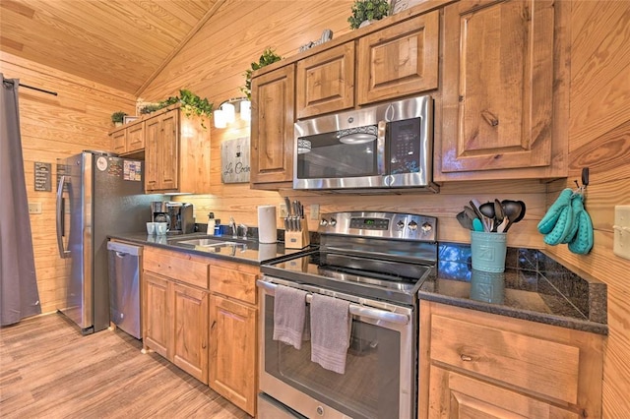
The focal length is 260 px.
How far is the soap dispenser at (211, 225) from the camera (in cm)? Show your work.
Endpoints: (212, 211), (210, 235)
True size: about 23.0 cm
Apparent size = sqrt((212 - 210)^2 + (235 - 211)^2) = 24 px
Depth = focal length * true size / apparent size = 260 * 23.0 / 24 = 249.2 cm
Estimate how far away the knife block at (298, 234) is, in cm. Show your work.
Endpoints: (297, 218), (297, 249)
True size: about 21.8 cm
Apparent size = 249 - 218 = 31 px
Depth = focal length * true size / apparent size = 260 * 21.8 / 31 = 182.8 cm
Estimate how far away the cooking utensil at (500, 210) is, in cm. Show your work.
Endpoints: (495, 198), (501, 221)
True size: about 11.0 cm
Apparent size = sqrt((501 - 495)^2 + (221 - 198)^2) = 24 px
Depth = focal length * true size / apparent size = 260 * 11.0 / 24 = 119.2 cm
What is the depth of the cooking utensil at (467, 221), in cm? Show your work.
Endpoints: (455, 216), (474, 226)
True size: about 10.8 cm
Apparent size = sqrt((474 - 455)^2 + (226 - 216)^2) = 21 px
Depth = focal length * true size / apparent size = 260 * 10.8 / 21 = 133.7 cm
